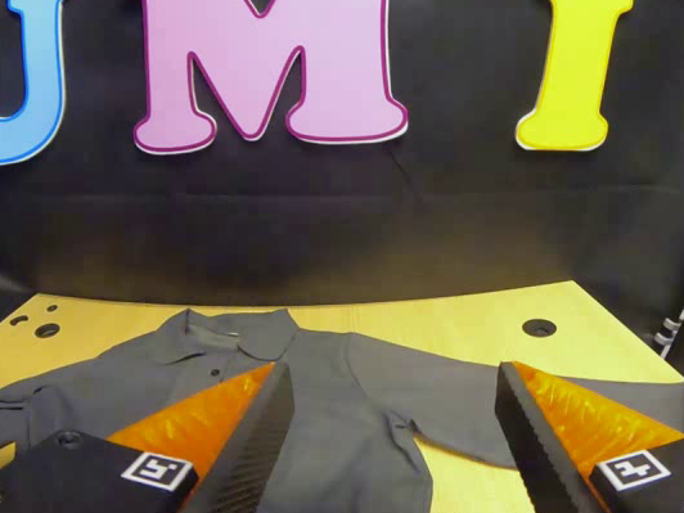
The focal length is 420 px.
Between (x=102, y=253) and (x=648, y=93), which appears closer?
(x=648, y=93)

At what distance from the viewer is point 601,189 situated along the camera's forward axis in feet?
1.901

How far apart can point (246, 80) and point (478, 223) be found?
16.18 inches

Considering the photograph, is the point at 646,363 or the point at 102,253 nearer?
the point at 646,363

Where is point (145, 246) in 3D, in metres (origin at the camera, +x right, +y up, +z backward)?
(-0.313, 0.007, -0.607)

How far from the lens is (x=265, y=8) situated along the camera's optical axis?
393mm

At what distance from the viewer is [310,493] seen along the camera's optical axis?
1.132 ft

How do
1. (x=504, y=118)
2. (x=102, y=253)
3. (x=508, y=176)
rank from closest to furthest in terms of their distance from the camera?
(x=504, y=118) < (x=508, y=176) < (x=102, y=253)

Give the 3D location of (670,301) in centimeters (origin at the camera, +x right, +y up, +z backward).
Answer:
(67.9, -14.3, -66.7)

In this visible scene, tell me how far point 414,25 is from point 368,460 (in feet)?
1.830

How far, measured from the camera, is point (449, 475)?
0.359 metres

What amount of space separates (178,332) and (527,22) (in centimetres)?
71.5

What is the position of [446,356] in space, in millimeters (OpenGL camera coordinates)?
(144, -166, -561)

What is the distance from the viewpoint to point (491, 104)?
1.583ft

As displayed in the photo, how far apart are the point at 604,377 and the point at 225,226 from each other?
0.585 m

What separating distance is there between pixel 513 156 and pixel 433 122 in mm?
137

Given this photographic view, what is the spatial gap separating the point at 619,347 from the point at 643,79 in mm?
476

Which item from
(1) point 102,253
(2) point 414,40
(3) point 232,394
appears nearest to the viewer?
(3) point 232,394

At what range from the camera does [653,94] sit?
46.6 centimetres

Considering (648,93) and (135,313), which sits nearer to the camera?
(648,93)

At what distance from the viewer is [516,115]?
492 mm

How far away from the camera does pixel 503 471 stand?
13.77 inches

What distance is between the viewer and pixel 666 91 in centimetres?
46.0
